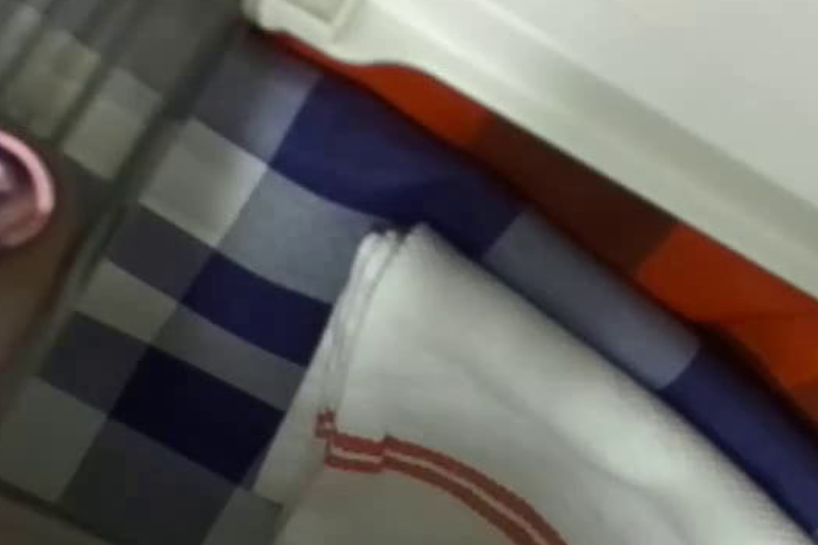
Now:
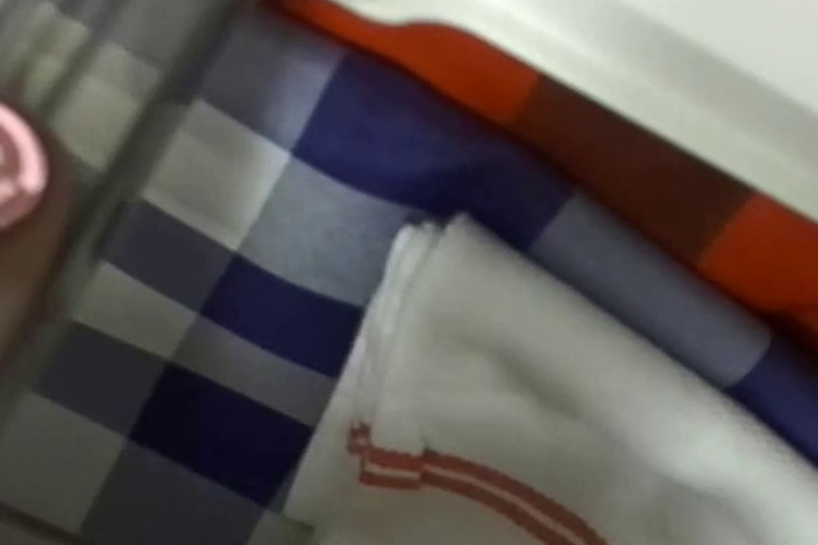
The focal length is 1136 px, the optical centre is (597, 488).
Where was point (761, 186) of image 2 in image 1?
[684, 218]
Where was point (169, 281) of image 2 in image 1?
[154, 272]
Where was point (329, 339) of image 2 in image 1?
[299, 331]
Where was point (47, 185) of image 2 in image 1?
[54, 209]
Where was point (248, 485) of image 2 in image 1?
[222, 464]
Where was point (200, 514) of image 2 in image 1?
[175, 489]
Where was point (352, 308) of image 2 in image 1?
[321, 304]
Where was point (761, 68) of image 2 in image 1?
[684, 114]
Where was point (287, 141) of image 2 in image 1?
[265, 154]
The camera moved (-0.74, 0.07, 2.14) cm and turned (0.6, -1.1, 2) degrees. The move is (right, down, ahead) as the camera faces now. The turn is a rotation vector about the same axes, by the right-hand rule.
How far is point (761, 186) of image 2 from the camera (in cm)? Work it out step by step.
Match in image 1: (684, 218)
Lens distortion: small
Without the rotation = (684, 218) rotated by (-0.6, 1.1, -2) degrees = (696, 227)
Shift in x = 696 − 761 = -65 px
Pixels from centre = 696 − 597 = 99 px
Depth = (focal length × move right − pixels from centre × move ahead) ÷ shift = (1136 × (-0.74) − 99 × 2.14) ÷ (-65) = (-840.64 − 211.86) ÷ (-65) = -1052.5 ÷ (-65) = 16.2 cm
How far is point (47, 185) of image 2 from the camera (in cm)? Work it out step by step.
Match in image 1: (54, 209)
Lens distortion: small
Without the rotation = (54, 209) rotated by (-0.6, 1.1, -2) degrees = (73, 243)
Shift in y = 243 − 185 = 58 px
Pixels from centre = 243 − 488 = -245 px
Depth = (focal length × move down − pixels from centre × move ahead) ÷ shift = (1136 × 0.07 − (-245) × 2.14) ÷ 58 = (79.52 − (-524.3)) ÷ 58 = 603.82 ÷ 58 = 10.4 cm
